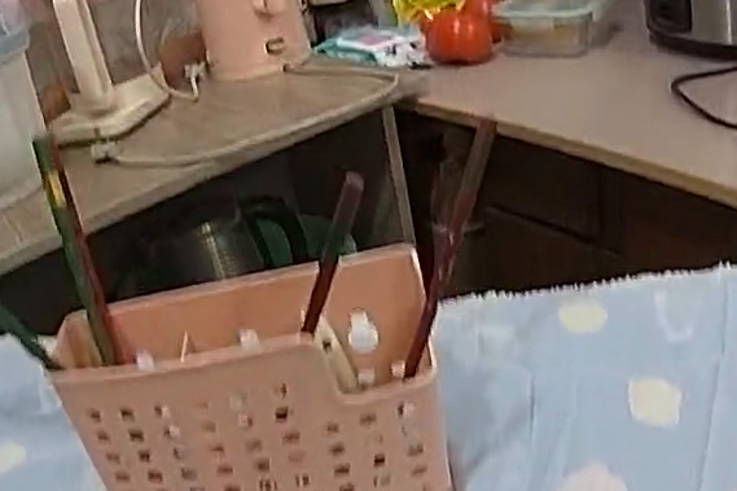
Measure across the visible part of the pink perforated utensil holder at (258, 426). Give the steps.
Physical size ≈ 17.9 cm
Edge pixels: (91, 459), (438, 390)
Apparent size = √((438 − 91)² + (459 − 390)²) = 354 px
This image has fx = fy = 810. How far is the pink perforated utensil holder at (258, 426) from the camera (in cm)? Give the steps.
Distance = focal length × physical size / apparent size = 810 × 17.9 / 354 = 41.0 cm
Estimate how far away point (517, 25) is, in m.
0.977
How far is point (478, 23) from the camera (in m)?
1.008
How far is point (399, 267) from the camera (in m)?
0.397
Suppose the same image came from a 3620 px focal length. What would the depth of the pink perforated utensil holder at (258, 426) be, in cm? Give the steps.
Distance = focal length × physical size / apparent size = 3620 × 17.9 / 354 = 183.0 cm
